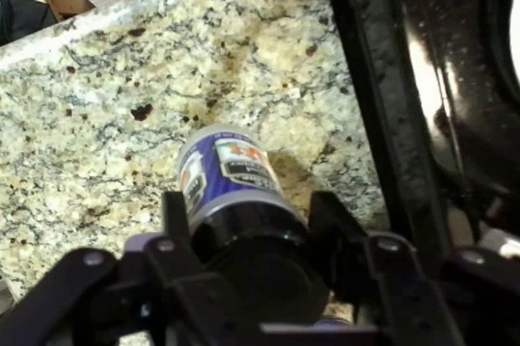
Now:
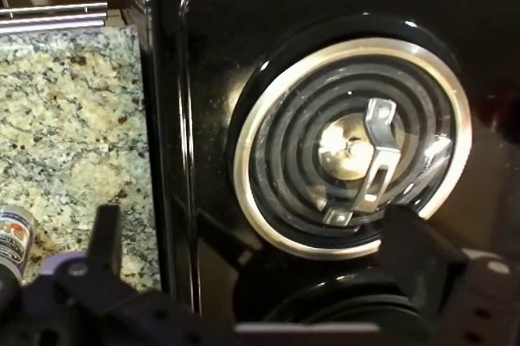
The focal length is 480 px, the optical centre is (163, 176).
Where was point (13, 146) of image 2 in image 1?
[184, 120]
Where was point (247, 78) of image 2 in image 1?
out of view
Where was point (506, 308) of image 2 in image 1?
on the gripper
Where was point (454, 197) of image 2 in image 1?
out of view
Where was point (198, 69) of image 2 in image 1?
out of view
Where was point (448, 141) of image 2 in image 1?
out of view
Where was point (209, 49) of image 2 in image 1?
out of view
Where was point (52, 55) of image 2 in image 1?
out of view
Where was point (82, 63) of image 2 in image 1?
out of view
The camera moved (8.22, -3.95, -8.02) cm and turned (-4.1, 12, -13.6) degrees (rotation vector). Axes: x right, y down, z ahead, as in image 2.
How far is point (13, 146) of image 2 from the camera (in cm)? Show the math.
Same point in image 1: (184, 120)
Lens distortion: small
Without the rotation = (184, 120) rotated by (4.1, -12, 13.6) degrees = (100, 79)
Shift in x = 100 − 13 = 87 px
Pixels from centre = 100 − 163 = -63 px
Depth = (focal length × move right − pixels from centre × move ahead) ÷ shift = (480 × 8.22 − (-63) × (-8.02)) ÷ 87 = (3945.6 − 505.26) ÷ 87 = 3440.34 ÷ 87 = 39.5 cm
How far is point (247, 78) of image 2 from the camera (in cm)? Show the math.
Same point in image 1: out of view, so can't triangulate
Estimated depth ≈ 33.8 cm
